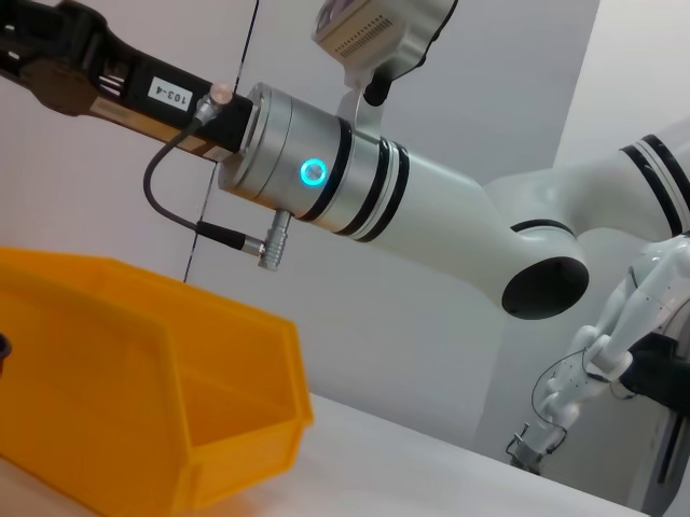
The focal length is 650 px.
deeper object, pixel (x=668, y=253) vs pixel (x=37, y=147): Pixel (x=668, y=253)
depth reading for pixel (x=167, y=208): 75.8 cm
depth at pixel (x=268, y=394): 45.9 cm
